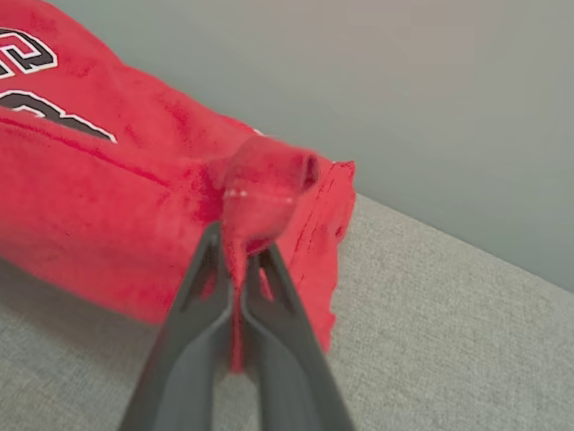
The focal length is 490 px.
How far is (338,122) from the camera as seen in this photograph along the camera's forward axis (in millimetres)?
493

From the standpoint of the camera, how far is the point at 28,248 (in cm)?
14.8

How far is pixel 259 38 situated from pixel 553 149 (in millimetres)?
271

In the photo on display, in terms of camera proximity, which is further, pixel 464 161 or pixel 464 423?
pixel 464 161

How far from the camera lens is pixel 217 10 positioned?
1.520 ft

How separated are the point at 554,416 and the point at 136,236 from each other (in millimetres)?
226

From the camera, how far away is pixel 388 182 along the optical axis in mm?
517

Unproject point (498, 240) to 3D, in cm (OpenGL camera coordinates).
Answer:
(20.4, -2.4, -51.1)

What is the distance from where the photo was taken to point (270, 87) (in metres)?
0.498

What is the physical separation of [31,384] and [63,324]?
0.089 ft

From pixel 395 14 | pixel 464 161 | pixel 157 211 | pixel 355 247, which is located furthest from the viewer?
pixel 464 161

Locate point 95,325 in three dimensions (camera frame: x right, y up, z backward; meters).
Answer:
(-0.083, -0.048, -0.206)

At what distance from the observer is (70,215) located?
142mm

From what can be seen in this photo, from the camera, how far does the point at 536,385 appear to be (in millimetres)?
265

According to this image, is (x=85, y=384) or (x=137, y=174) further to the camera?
(x=85, y=384)

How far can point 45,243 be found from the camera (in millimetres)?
145

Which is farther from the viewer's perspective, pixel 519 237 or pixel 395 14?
pixel 519 237

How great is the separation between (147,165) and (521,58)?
13.59 inches

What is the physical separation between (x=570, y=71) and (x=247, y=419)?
13.52 inches

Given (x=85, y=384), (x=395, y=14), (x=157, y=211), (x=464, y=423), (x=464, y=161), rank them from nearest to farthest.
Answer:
(x=157, y=211) → (x=85, y=384) → (x=464, y=423) → (x=395, y=14) → (x=464, y=161)

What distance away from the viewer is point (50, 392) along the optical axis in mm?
184

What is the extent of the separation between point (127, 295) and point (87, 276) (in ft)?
0.049

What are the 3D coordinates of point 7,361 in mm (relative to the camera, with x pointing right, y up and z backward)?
(-112, -59, -185)
